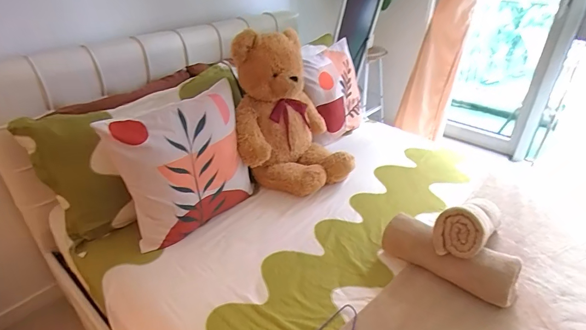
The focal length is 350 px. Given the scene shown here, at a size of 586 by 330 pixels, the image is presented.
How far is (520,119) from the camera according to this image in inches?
85.27

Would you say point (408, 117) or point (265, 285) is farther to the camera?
point (408, 117)

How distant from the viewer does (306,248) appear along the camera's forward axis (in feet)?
3.311

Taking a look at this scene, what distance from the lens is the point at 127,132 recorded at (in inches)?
36.27

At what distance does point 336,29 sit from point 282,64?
0.761 metres

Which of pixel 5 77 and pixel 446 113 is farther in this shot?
pixel 446 113

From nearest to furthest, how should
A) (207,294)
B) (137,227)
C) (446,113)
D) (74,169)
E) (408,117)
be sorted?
(207,294) < (74,169) < (137,227) < (408,117) < (446,113)

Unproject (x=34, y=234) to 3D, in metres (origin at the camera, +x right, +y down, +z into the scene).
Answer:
(-0.961, 0.259, 1.316)

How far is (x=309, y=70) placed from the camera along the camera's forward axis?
134.0 cm

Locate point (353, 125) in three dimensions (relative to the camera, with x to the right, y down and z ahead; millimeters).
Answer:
(263, -173, 1542)

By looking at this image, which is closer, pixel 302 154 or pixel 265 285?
pixel 265 285

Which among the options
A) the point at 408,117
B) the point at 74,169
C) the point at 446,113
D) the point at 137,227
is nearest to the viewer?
the point at 74,169

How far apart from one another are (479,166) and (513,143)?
115.7 cm

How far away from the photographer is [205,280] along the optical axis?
2.988 ft

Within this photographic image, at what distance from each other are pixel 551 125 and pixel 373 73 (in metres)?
1.046

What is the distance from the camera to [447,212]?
0.848 meters

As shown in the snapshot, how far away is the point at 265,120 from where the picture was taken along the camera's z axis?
1167 mm

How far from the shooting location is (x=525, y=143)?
2.162 metres

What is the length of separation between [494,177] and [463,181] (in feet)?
0.350

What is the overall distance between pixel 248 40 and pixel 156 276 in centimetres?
71.1

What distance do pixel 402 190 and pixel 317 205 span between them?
1.029 ft

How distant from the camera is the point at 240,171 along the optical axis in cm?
114.0

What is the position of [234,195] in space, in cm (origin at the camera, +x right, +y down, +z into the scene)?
(-18.6, 9.7, 113.3)
